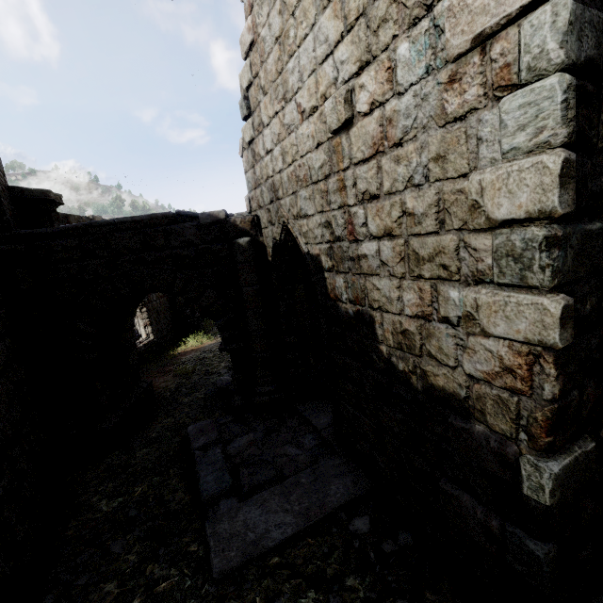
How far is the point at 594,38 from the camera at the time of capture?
5.77 ft

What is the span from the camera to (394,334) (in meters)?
3.39

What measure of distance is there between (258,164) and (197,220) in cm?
177

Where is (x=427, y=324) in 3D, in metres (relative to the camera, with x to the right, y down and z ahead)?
(1.22, 0.22, 2.93)

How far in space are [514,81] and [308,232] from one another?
3.07 m

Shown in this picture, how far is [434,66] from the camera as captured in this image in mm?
2324

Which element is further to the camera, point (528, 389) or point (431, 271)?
point (431, 271)

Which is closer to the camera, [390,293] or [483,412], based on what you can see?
[483,412]

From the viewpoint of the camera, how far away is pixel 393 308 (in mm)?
3316

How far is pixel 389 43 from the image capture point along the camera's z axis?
2.65 metres

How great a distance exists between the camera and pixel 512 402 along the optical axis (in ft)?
7.65

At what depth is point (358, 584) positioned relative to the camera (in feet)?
10.6

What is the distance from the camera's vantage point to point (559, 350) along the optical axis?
2068 millimetres

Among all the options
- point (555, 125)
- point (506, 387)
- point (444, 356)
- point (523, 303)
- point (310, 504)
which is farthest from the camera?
point (310, 504)

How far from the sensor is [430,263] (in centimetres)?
275

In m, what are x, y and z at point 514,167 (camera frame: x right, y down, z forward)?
(1.37, -0.86, 1.93)

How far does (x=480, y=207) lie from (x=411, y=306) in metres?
1.17

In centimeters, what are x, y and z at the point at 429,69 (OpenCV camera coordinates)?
(100, -182, 237)

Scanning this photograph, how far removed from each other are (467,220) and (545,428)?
5.31ft

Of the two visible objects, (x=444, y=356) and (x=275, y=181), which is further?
(x=275, y=181)

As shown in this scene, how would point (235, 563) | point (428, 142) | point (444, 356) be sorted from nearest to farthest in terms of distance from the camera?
point (428, 142) < point (444, 356) < point (235, 563)

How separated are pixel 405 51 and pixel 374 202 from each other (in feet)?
4.11

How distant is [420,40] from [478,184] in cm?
128
